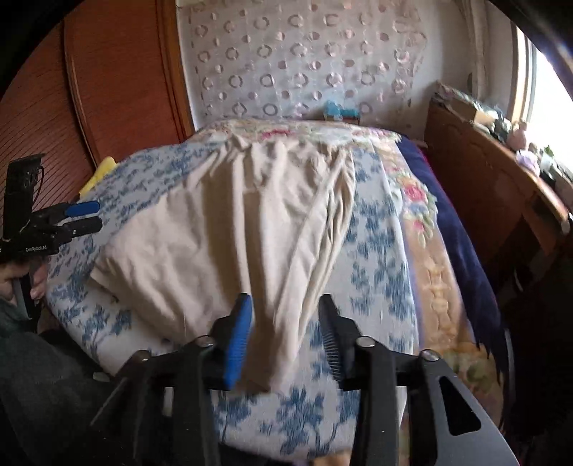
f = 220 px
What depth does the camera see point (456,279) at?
50.9 cm.
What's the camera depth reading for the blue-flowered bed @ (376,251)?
24.3 cm.
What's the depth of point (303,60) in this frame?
143.5 cm.
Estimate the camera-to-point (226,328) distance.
9.1 cm.
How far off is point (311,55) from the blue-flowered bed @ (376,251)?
199.8 cm.
